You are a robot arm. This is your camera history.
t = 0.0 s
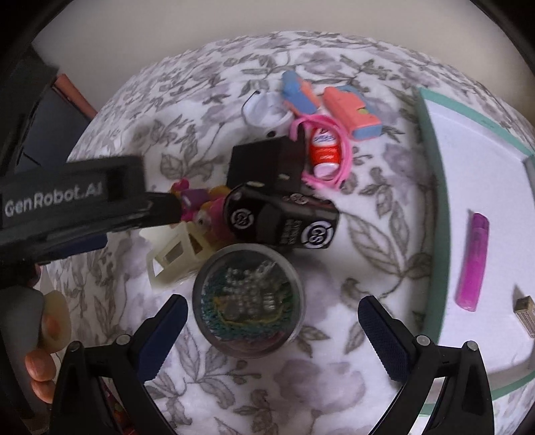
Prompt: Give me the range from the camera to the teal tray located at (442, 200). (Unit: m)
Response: 0.109 m

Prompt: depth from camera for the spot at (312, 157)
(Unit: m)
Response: 0.149 m

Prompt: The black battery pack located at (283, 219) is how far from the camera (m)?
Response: 0.108 m

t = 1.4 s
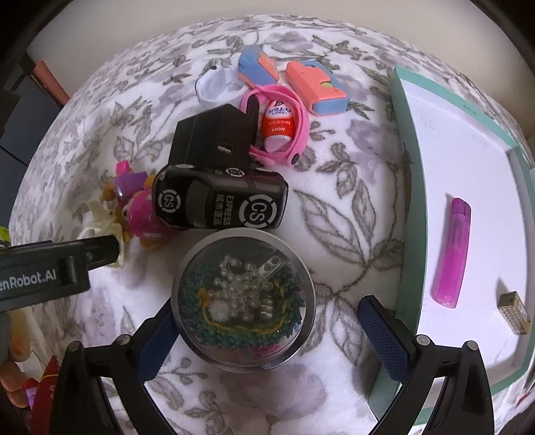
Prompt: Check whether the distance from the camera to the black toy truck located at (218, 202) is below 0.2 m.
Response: yes

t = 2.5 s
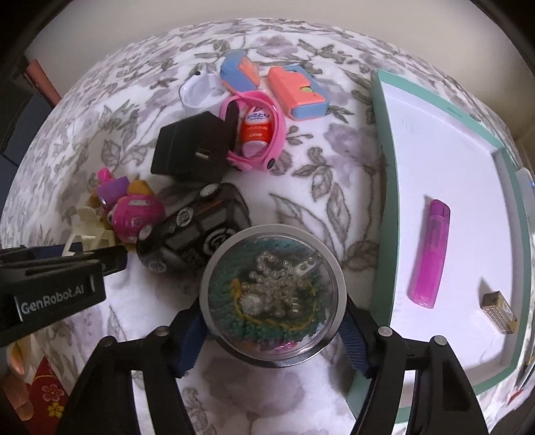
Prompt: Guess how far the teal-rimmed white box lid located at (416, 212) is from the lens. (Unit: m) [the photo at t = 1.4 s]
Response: 0.100 m

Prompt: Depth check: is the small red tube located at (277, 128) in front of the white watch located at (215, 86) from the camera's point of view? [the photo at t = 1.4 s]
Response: yes

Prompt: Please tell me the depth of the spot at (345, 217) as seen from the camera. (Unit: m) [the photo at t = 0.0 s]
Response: 0.146 m

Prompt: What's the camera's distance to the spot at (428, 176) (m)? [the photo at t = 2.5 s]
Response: 0.135 m

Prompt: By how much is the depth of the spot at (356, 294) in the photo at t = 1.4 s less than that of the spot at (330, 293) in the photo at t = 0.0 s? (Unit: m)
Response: 0.021 m

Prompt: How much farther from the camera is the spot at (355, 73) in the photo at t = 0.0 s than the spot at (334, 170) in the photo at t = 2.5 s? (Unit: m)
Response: 0.053 m

